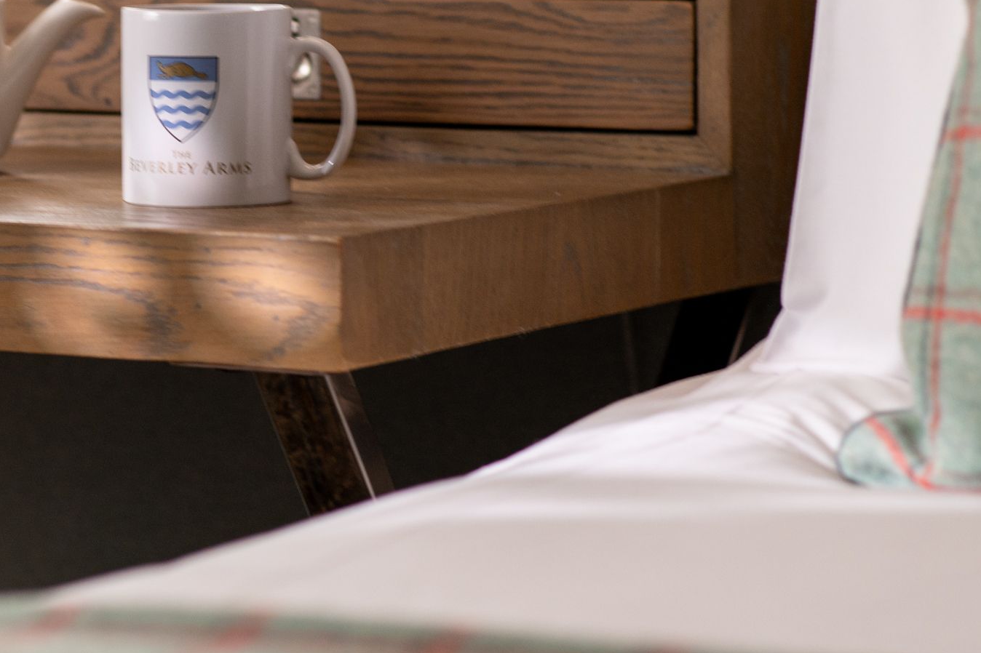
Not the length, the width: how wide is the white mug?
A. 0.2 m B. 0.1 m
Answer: B
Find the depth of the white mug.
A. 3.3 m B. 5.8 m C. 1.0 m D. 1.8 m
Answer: D
